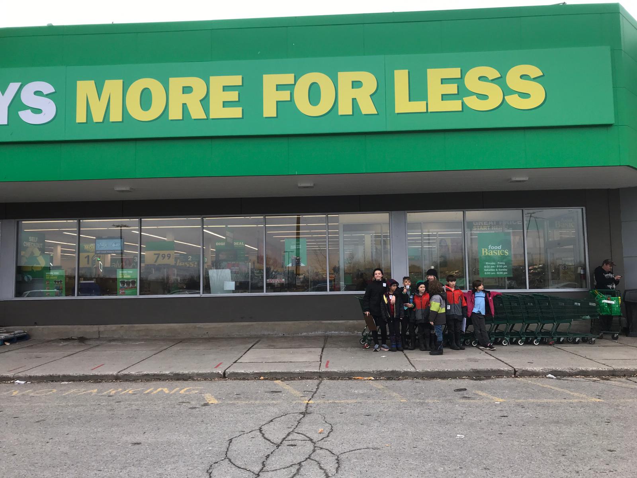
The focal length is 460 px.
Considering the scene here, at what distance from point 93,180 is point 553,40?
35.3 feet

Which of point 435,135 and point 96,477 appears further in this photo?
point 435,135

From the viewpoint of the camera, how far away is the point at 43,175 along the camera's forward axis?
398 inches

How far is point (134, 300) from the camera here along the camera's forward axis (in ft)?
40.7

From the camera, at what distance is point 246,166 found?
10016 mm

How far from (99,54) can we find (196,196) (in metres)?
4.00

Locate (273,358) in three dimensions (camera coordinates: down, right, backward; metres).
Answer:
(2.40, -0.90, -9.15)

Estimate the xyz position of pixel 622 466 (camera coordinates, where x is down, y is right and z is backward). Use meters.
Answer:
(2.05, 2.74, -4.12)

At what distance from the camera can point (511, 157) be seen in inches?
387

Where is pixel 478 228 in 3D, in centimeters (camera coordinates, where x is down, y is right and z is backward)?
(-30, 437, -1245)

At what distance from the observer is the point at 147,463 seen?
4.36 meters

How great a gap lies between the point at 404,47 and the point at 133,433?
9.33 metres

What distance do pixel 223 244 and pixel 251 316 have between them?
2113mm

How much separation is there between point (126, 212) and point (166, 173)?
3.33 meters

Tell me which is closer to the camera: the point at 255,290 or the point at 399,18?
the point at 399,18

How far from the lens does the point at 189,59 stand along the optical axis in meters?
10.5

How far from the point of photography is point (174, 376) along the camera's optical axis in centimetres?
810

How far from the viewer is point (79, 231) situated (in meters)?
12.8

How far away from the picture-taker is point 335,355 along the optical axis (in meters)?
9.38

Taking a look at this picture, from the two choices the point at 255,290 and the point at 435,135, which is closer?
the point at 435,135

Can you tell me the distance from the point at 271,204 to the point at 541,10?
7933 mm

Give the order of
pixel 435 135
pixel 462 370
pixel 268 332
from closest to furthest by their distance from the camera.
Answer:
pixel 462 370 < pixel 435 135 < pixel 268 332

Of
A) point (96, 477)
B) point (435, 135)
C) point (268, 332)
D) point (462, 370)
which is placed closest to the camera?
point (96, 477)
